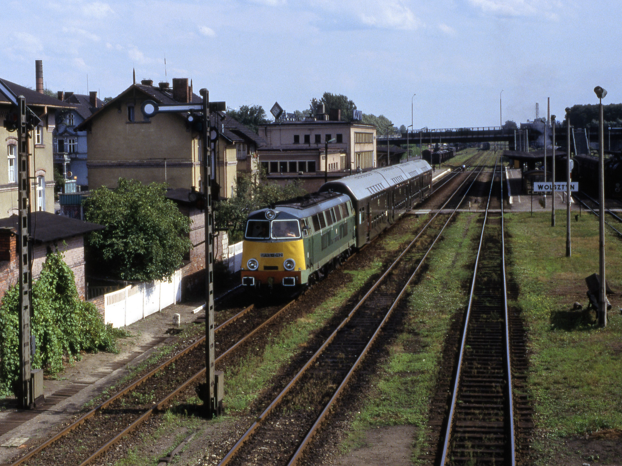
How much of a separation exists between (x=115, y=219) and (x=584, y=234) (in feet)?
89.6

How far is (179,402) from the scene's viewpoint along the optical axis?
14144mm

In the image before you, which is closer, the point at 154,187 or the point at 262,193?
the point at 154,187

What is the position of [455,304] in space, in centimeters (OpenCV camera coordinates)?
(465, 231, 2251)

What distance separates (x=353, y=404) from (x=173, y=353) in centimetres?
595

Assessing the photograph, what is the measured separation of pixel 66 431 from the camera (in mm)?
12393

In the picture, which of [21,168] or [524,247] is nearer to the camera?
[21,168]

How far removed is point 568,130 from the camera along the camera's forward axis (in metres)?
32.6

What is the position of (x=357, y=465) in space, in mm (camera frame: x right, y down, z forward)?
(740, 3671, 11021)

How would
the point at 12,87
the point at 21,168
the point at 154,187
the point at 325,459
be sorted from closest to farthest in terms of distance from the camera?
the point at 325,459 → the point at 21,168 → the point at 154,187 → the point at 12,87

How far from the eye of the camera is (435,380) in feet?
49.4

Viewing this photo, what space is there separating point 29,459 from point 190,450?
255 centimetres

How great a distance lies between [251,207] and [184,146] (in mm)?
12120

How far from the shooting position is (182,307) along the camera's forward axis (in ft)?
78.1

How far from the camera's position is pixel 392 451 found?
11557mm

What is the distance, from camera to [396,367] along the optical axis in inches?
635

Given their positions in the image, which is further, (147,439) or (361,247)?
(361,247)

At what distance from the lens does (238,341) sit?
60.0 feet

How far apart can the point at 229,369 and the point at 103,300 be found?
526 cm

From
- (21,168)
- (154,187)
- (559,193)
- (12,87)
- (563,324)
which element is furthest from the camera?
(559,193)

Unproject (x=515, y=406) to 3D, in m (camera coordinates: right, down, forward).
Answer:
(3.92, 3.33, 13.35)

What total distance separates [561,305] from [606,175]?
1864 inches

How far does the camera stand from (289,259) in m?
22.3
